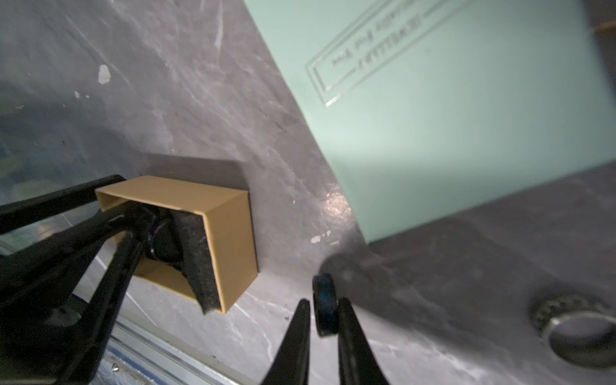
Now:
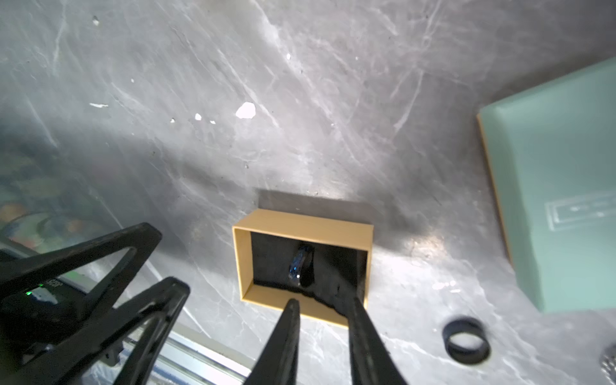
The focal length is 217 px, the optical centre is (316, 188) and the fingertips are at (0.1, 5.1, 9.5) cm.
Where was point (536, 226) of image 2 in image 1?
[306, 109]
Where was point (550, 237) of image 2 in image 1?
[326, 119]
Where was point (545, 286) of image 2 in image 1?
[354, 206]
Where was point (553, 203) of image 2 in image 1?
[310, 62]
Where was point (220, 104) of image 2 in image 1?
[85, 74]
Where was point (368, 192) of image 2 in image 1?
[218, 135]
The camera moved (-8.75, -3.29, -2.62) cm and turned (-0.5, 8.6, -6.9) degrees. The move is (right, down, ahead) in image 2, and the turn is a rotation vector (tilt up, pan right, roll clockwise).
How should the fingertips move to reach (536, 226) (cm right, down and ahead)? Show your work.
Same point in image 1: (306, 109)
Lens distortion: small
Corrected for the turn = (306, 109) rotated by (0.5, -8.6, 6.9) degrees = (283, 103)
Shift in x = 283 - 536 = -253 px
Pixels from centre = 283 - 316 = -33 px
Depth = (focal length · move right - pixels from centre · move ahead) / shift = (217 · (-8.75) - (-33) · (-2.62)) / (-253) = (-1898.75 - 86.46) / (-253) = -1985.21 / (-253) = 7.8 cm
Right of the camera = (x - centre x) · depth / focal length = (536 - 316) · 7.8 / 217 = 7.9 cm
Down from the camera = (y - centre y) · depth / focal length = (226 - 188) · 7.8 / 217 = 1.4 cm
Offset = (right, down, depth) - fingertips = (7.9, 1.4, 7.8) - (0.1, 5.1, 9.5) = (7.8, -3.7, -1.7) cm
Between the fingers? no
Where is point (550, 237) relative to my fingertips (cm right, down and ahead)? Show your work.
Same point in image 1: (326, 119)
Lens distortion: small
Corrected for the turn = (326, 119) rotated by (0.5, -8.6, 6.9) degrees = (302, 117)
Shift in x = 302 - 550 = -248 px
Pixels from centre = 302 - 316 = -14 px
Depth = (focal length · move right - pixels from centre · move ahead) / shift = (217 · (-8.75) - (-14) · (-2.62)) / (-248) = (-1898.75 - 36.68) / (-248) = -1935.43 / (-248) = 7.8 cm
Right of the camera = (x - centre x) · depth / focal length = (550 - 316) · 7.8 / 217 = 8.4 cm
Down from the camera = (y - centre y) · depth / focal length = (237 - 188) · 7.8 / 217 = 1.8 cm
Offset = (right, down, depth) - fingertips = (8.4, 1.8, 7.8) - (0.1, 5.1, 9.5) = (8.3, -3.3, -1.7) cm
Between the fingers? no
